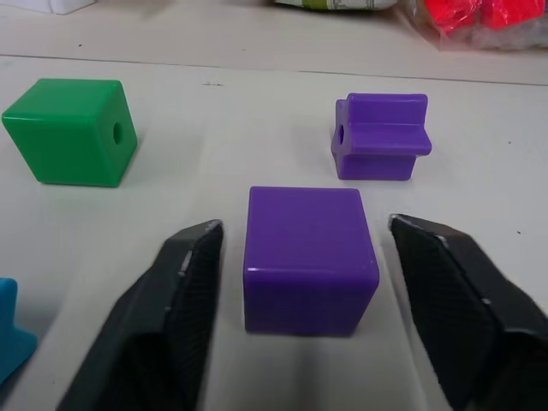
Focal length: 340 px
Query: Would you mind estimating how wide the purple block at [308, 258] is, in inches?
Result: Maybe 1.2 inches.
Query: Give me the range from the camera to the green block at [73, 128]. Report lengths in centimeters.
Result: 11.0 centimeters or so.
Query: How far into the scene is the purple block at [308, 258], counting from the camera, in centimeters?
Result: The purple block at [308, 258] sits about 7.7 centimeters away.
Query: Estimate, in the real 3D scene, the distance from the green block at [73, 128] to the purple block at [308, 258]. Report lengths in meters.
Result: 0.090 meters or so.
